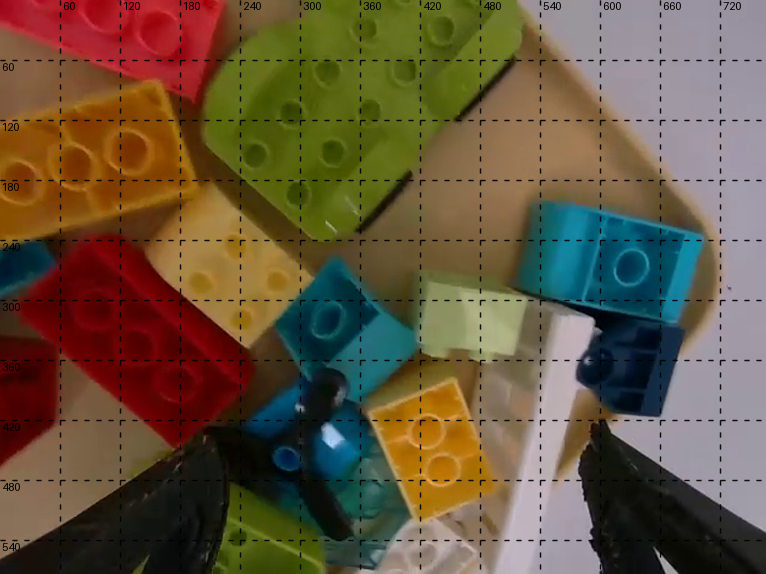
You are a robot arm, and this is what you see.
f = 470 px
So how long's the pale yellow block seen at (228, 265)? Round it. Around 4 cm.
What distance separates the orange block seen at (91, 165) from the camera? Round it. Around 14 cm.
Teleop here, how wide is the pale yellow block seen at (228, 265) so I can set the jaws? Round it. Around 3 cm.
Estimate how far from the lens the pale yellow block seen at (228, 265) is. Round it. Around 15 cm.
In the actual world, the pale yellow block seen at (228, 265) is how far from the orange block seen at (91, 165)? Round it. Around 5 cm.
